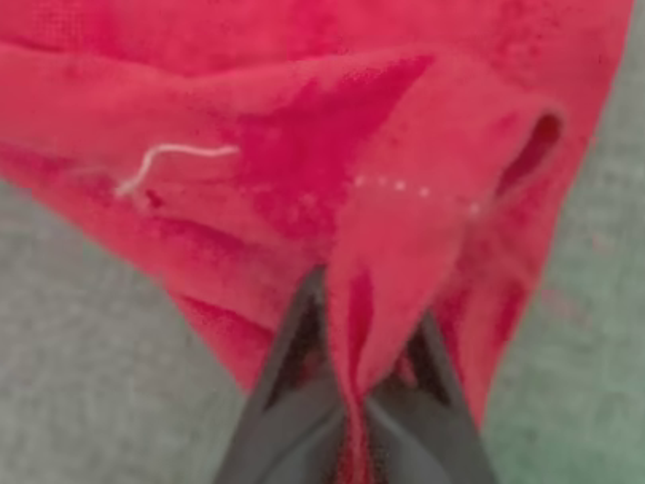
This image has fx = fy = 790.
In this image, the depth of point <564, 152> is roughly 11 centimetres.
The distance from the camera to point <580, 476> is 10 centimetres.
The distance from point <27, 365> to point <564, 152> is 8 centimetres.
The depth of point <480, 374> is 10 centimetres.
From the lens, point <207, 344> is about 11 centimetres away.
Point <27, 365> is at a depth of 12 centimetres.
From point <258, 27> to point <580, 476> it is 8 centimetres.
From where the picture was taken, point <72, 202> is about 11 centimetres away.
